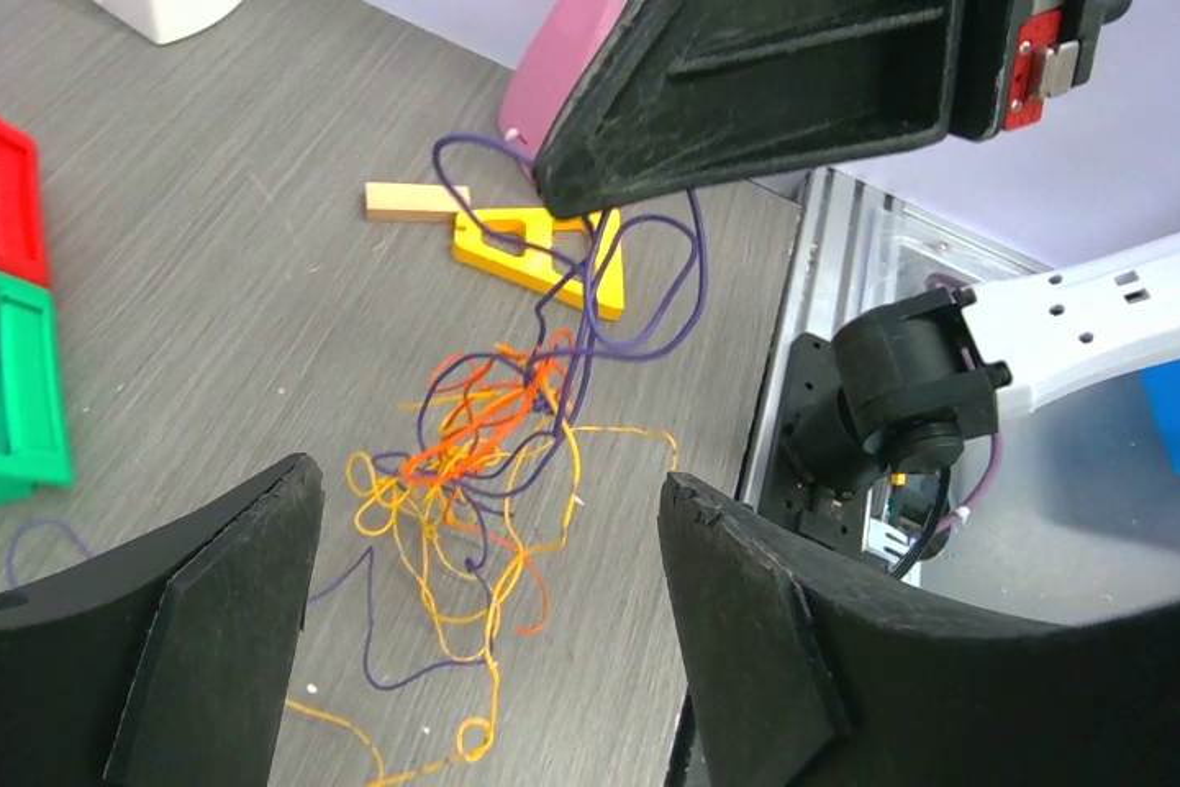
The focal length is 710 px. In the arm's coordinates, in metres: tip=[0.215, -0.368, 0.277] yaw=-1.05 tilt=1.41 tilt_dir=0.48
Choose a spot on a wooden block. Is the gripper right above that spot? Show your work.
Wooden block: pixel (394, 200)
Going straight down, the gripper lands at: (398, 682)
Error right in the image ≈ -0.027 m
Error up in the image ≈ 0.320 m
Image right, in the arm's axes = (cos(yaw), sin(yaw)) = (cos(-1.05), sin(-1.05)) = (0.498, -0.867)
Image up, in the arm's axes = (-sin(yaw), cos(yaw)) = (0.867, 0.498)
Move = error right × image right + error up × image up = -0.027 × (0.498, -0.867) + 0.320 × (0.867, 0.498) = (0.264, 0.183) m
New position = tip + move = (0.215, -0.368) + (0.264, 0.183) = (0.479, -0.185) m
Length of the move = √(0.264² + 0.183²) = 0.321 m
Lined up (within 0.02 m)? 0.321 ≥ 0.02, so no
